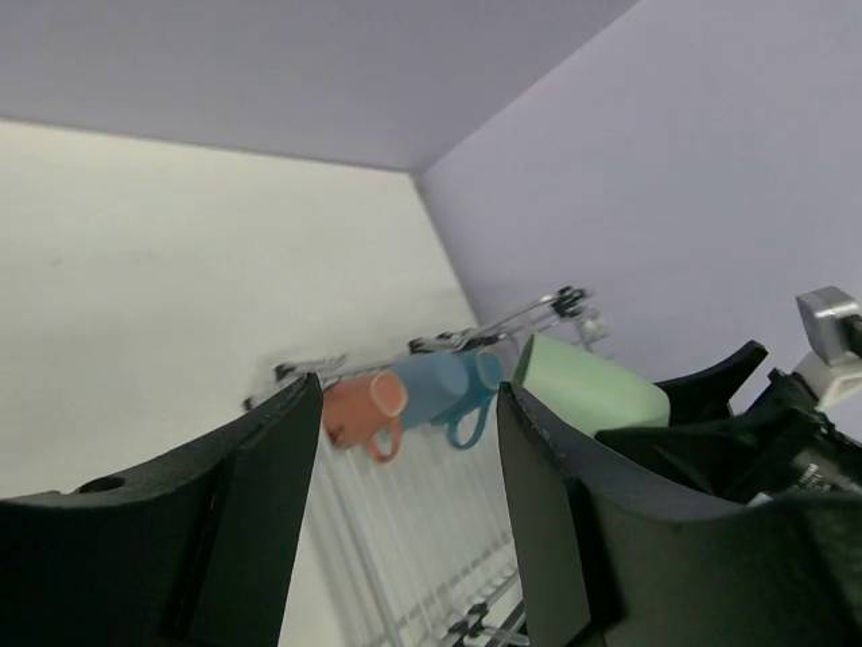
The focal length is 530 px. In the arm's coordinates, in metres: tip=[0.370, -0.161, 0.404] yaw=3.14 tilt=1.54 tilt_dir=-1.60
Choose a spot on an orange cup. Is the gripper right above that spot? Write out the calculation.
Orange cup: at (364, 405)
Going straight down, the gripper lands at: (42, 584)
Gap right in the image ≈ 0.176 m
Gap up in the image ≈ 0.166 m
Image right, in the arm's axes = (cos(yaw), sin(yaw)) = (cos(3.14), sin(3.14)) = (-1.000, 0.002)
Image up, in the arm's axes = (-sin(yaw), cos(yaw)) = (-0.002, -1.000)
Move = gap right × image right + gap up × image up = 0.176 × (-1.000, 0.002) + 0.166 × (-0.002, -1.000) = (-0.176, -0.166) m
Goal = tip + move = (0.370, -0.161) + (-0.176, -0.166) = (0.194, -0.327) m
Distance to move = √((-0.176)² + (-0.166)²) = 0.242 m
Lined up (within 0.02 m)? 0.242 ≥ 0.02, so no
